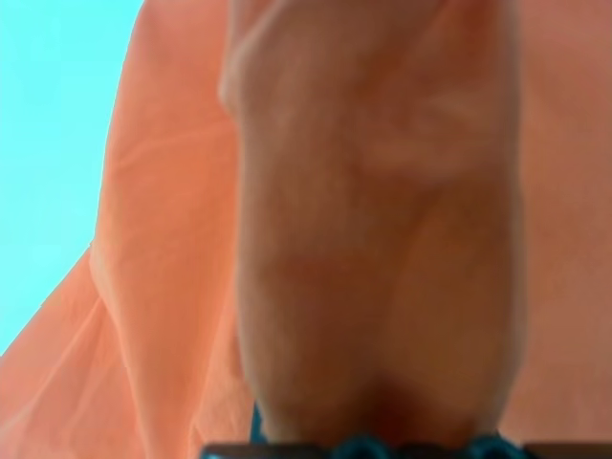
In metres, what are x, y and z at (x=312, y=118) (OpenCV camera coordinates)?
(0.002, -0.032, 0.109)

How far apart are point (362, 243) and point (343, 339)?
0.03 m

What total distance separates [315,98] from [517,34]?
72 millimetres

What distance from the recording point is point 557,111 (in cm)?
13.1

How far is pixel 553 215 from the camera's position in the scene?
0.13m

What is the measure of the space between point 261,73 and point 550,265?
11.7 cm

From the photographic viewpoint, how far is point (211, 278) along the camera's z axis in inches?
4.99

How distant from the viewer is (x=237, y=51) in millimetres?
121

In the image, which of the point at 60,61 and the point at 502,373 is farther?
the point at 60,61

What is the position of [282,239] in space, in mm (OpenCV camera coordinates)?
(-7, 3, 103)

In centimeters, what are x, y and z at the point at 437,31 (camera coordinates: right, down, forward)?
(4.0, -6.1, 11.5)

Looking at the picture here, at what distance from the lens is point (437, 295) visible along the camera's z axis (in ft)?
0.33

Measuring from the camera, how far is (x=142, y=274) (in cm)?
13.4

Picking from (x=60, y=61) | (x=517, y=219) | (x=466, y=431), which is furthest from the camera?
(x=60, y=61)

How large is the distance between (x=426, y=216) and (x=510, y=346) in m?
0.04

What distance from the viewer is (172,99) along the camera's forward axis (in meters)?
0.13

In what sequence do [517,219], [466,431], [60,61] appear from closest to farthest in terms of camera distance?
[466,431], [517,219], [60,61]

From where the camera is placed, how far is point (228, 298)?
0.13 m

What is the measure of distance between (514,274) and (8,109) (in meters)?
0.25

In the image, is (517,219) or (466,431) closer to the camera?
(466,431)

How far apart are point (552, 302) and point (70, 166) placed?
0.711 feet

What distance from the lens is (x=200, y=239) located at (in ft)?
0.42

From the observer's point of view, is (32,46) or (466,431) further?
(32,46)
